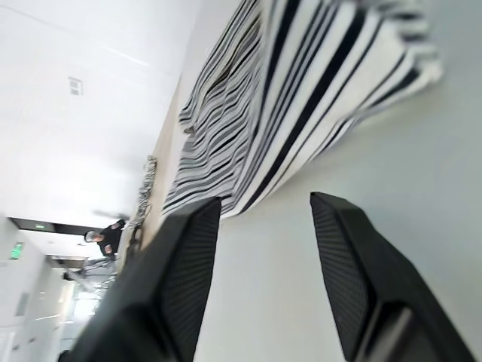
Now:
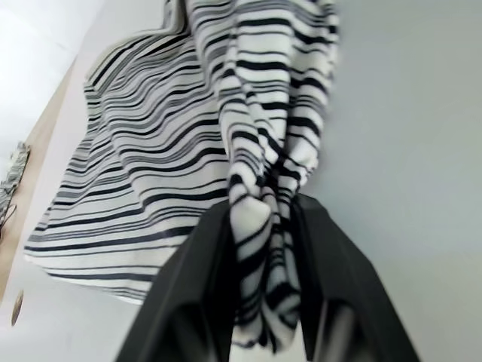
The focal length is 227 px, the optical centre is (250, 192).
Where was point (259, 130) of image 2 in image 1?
moved
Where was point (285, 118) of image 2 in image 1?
moved
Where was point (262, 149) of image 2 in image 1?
moved
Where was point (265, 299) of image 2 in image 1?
moved
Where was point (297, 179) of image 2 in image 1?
moved
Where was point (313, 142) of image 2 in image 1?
moved
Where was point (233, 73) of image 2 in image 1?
moved
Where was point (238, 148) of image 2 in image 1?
moved
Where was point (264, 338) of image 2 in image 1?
moved
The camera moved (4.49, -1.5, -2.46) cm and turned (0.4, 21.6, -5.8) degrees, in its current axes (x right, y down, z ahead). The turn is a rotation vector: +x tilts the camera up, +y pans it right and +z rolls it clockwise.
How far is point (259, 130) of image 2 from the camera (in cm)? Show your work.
Match in image 1: it moved, so can't triangulate
Depth by eye ≈ 8.6 cm
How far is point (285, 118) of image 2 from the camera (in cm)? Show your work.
Match in image 1: it moved, so can't triangulate
Depth by eye ≈ 9.3 cm
